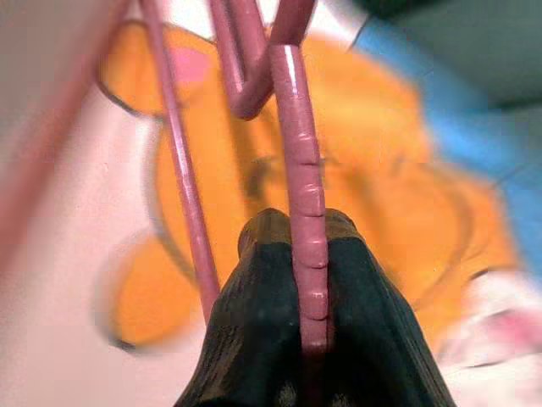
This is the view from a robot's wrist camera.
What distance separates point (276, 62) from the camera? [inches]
2.7in.
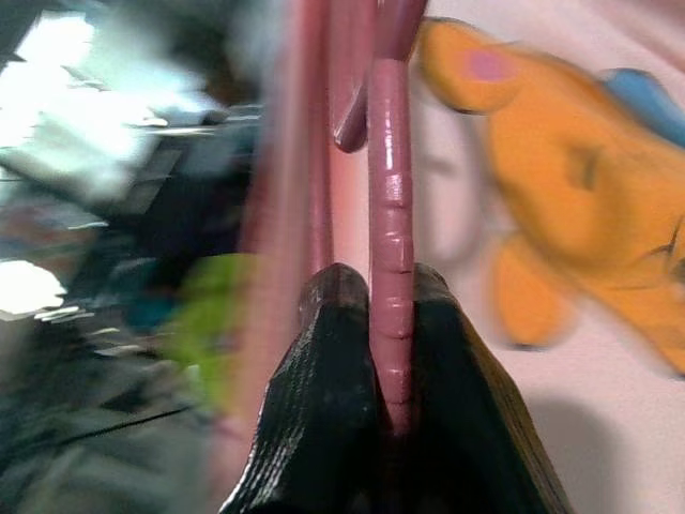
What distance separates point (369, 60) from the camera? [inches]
2.8in.
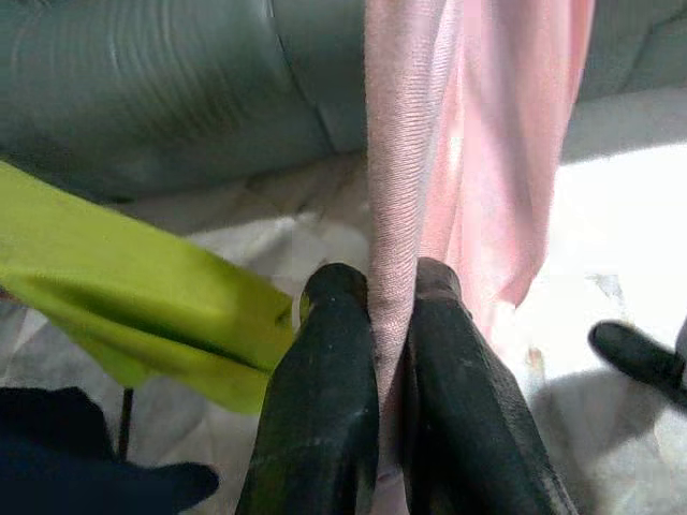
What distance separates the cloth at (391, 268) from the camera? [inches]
2.7in.
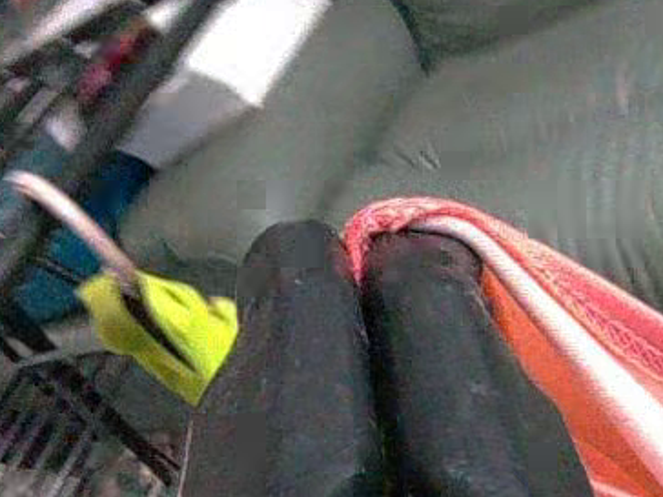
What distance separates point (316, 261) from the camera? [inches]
3.2in.
